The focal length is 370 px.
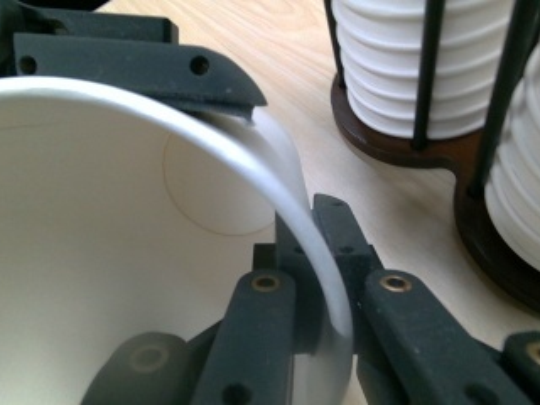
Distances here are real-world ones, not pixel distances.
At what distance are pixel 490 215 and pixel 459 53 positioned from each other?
0.068 meters

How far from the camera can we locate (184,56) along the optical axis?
7.2 cm

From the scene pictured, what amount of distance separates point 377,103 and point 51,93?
6.03 inches

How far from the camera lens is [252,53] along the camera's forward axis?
0.284 metres

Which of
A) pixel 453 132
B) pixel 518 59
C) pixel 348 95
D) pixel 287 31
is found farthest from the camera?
pixel 287 31

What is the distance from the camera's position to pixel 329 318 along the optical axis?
73 mm

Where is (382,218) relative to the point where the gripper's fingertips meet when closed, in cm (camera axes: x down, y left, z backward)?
(0.2, -4.6, -7.4)

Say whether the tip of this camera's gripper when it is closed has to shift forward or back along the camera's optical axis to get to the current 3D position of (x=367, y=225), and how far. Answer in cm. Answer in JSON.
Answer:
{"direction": "forward", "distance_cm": 7.4}

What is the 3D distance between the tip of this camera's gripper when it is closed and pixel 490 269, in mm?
95

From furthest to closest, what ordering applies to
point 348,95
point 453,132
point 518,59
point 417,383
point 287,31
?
point 287,31 → point 348,95 → point 453,132 → point 518,59 → point 417,383

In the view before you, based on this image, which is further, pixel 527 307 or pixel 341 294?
pixel 527 307

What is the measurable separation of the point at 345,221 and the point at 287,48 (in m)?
0.221

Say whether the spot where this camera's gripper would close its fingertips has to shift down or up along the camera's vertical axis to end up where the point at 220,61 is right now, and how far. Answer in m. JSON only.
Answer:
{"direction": "up", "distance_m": 0.035}

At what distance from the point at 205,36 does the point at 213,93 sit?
0.893 feet

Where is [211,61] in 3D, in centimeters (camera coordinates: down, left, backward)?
(-2.8, 1.2, -7.4)

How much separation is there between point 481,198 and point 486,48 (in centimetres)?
6.4

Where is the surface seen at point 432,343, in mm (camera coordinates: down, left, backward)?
(21, -25, -55)

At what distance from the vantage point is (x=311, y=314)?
78 mm

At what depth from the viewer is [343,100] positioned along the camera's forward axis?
220mm

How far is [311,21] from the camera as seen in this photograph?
0.284 metres

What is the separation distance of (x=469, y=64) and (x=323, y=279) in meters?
0.125

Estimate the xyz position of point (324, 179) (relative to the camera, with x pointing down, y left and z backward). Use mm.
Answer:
(-13, -31, -208)

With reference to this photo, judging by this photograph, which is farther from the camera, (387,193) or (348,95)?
(348,95)

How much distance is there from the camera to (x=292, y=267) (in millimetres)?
79

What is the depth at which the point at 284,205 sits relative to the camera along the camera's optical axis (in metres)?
0.071

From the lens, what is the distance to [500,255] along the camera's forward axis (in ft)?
0.498

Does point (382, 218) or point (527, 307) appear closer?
point (527, 307)
